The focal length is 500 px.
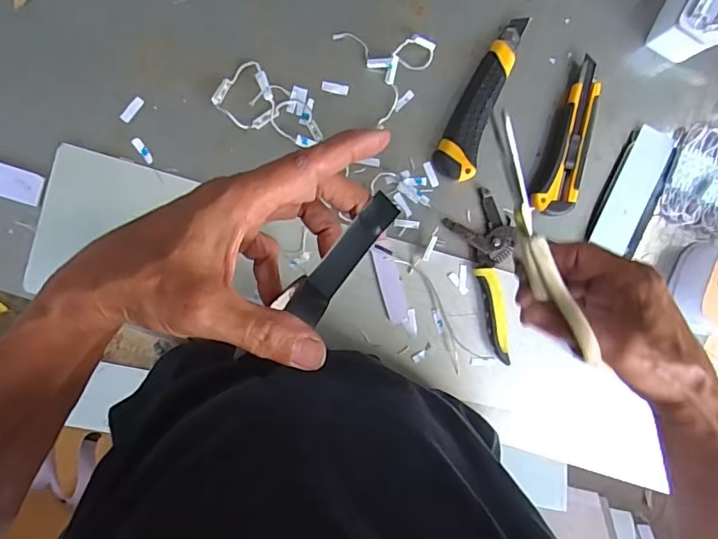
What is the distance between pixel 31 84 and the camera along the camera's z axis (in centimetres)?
46.0

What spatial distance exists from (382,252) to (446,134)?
0.437 ft

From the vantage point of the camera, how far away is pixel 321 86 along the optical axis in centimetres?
48.7

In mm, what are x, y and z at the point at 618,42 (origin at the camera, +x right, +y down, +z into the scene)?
(263, -231, 513)

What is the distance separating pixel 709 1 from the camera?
18.60 inches

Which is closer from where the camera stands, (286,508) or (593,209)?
(286,508)

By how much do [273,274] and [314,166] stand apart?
0.282 feet

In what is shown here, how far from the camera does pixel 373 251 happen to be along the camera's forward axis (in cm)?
49.1

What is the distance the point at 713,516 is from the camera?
31.9 centimetres

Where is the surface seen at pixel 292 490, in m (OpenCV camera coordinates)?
(-0.035, 0.117, 0.265)

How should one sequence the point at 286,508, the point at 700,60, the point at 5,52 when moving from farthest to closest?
the point at 700,60 → the point at 5,52 → the point at 286,508

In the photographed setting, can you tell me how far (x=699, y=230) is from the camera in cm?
53.0

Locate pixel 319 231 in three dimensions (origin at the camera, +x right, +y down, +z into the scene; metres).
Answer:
(-0.024, -0.023, 0.309)

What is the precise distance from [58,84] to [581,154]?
19.58 inches

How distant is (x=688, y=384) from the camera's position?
31.2 cm

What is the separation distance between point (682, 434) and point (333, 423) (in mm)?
232

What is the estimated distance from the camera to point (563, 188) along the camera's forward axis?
1.634ft

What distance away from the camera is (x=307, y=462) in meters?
0.280

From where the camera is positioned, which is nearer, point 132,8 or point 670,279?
point 132,8

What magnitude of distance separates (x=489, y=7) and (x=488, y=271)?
261 millimetres

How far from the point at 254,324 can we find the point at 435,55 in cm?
36.7

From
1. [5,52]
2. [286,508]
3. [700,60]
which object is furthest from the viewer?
[700,60]

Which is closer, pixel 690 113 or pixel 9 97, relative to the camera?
pixel 9 97
